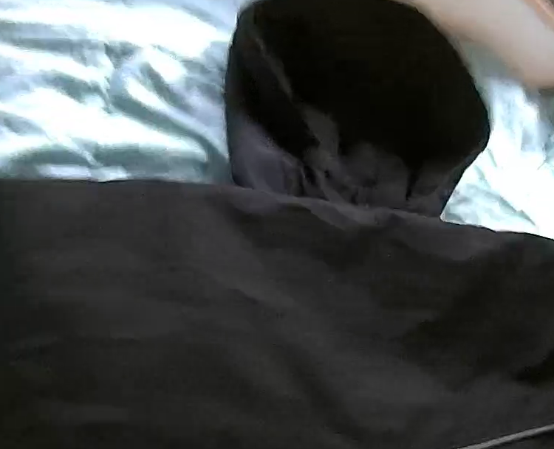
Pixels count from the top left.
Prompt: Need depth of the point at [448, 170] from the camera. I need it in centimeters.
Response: approximately 39.7 centimeters

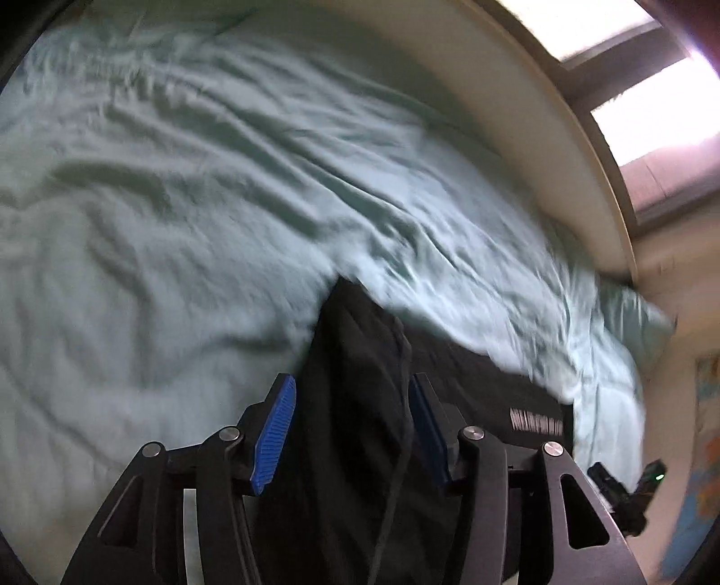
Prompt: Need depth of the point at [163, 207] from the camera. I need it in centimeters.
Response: approximately 17.3 centimeters

